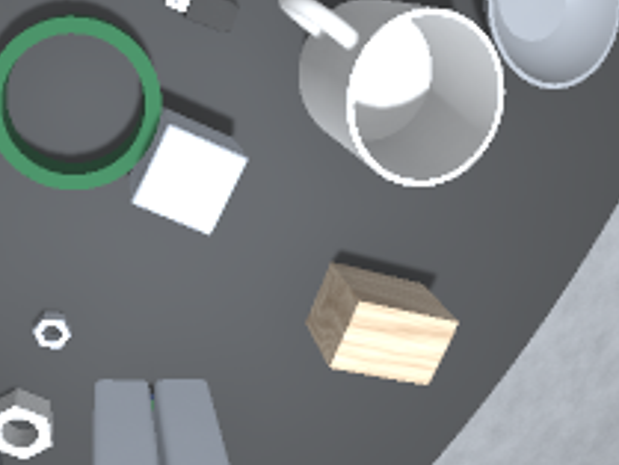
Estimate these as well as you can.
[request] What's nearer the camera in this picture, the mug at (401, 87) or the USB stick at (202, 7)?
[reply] It looks like the USB stick is nearer.
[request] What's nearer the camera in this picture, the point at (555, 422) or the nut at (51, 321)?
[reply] It looks like the nut at (51, 321) is nearer.
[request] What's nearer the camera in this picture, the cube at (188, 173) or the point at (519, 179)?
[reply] It looks like the cube at (188, 173) is nearer.
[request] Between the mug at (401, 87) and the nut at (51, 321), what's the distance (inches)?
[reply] Roughly 9.8 in in a straight line.
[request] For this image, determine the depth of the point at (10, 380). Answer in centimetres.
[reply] 41.9 cm.
